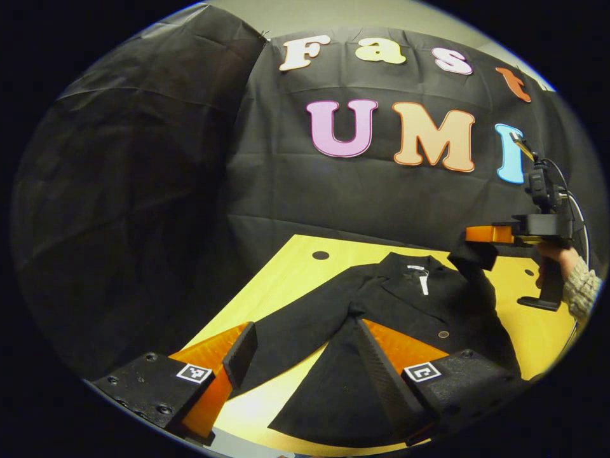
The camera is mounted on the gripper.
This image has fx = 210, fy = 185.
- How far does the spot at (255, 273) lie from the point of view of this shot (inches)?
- around 39.1in
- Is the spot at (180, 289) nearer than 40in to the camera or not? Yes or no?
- yes
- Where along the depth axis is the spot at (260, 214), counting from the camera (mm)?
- around 905mm
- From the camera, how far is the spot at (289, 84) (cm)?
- around 70.8cm
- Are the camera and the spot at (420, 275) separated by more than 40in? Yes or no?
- no
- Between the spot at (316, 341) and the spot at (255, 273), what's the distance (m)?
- around 0.775m
